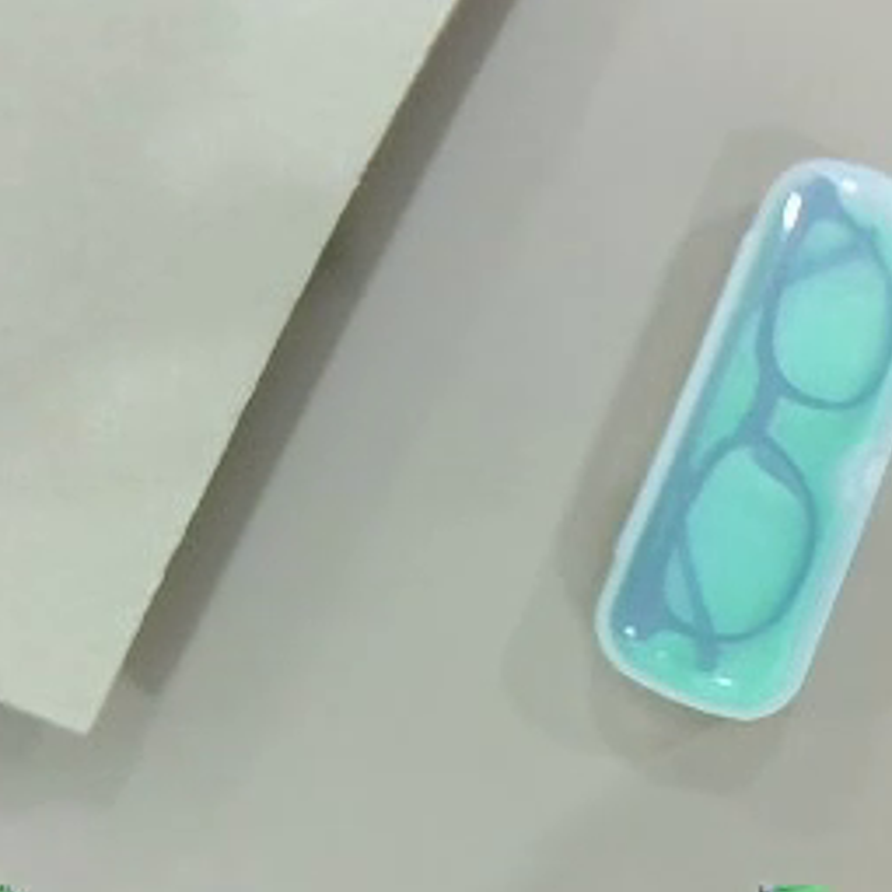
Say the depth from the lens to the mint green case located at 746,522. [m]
The distance from the camera to the mint green case located at 746,522 is 0.340m.
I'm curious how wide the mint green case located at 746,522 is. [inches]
The true width of the mint green case located at 746,522 is 2.4in.
